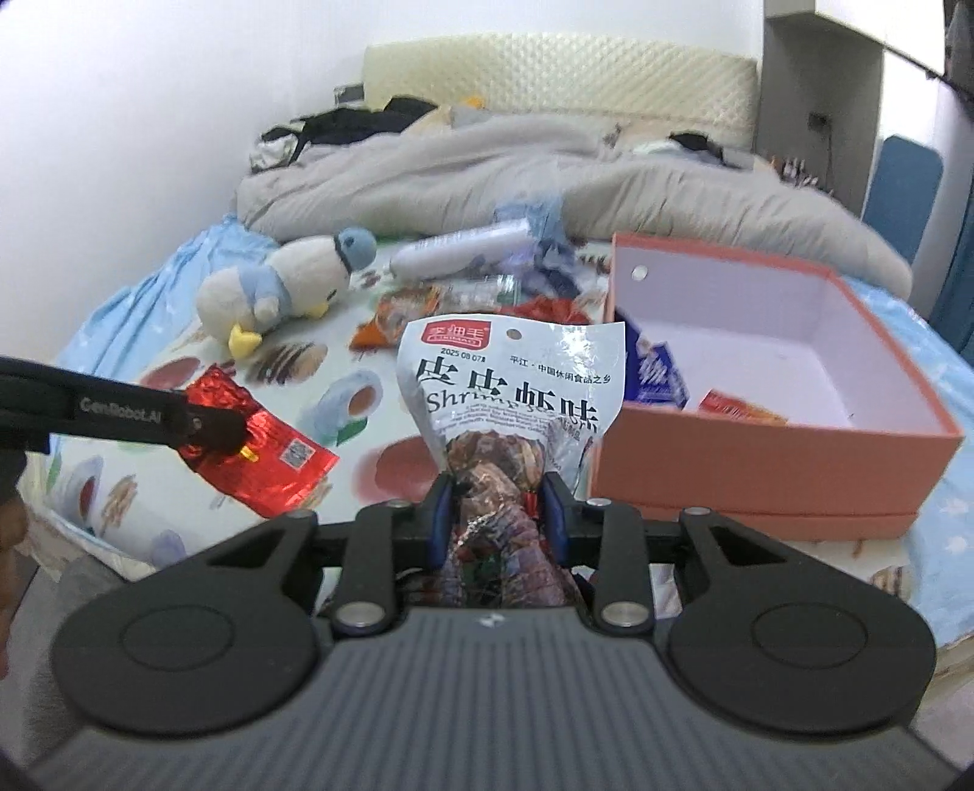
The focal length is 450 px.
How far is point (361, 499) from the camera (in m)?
0.35
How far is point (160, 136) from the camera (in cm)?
115.2
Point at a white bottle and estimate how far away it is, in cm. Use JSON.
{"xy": [437, 257], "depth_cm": 66.3}
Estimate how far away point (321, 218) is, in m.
0.84
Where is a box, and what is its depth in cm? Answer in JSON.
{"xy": [769, 330], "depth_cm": 53.6}
